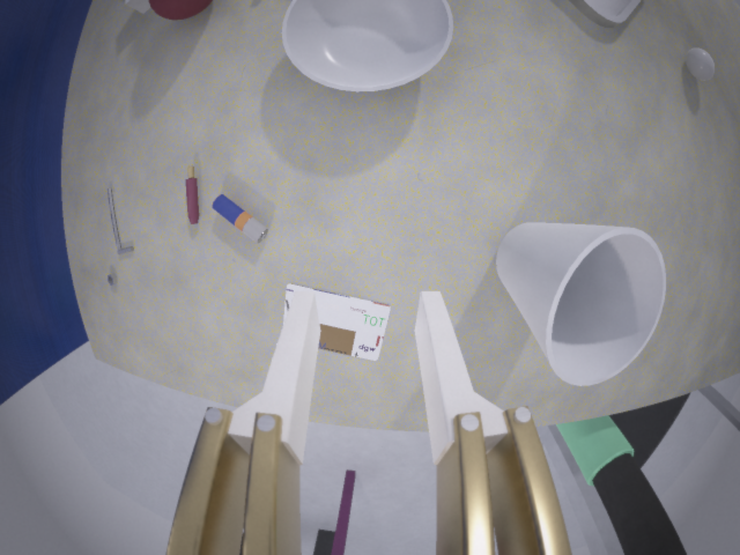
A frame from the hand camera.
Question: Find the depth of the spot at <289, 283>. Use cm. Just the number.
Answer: 23.0

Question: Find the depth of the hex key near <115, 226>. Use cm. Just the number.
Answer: 22.4

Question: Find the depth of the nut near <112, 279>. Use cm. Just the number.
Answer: 24.0

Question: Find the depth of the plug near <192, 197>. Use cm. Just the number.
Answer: 20.5

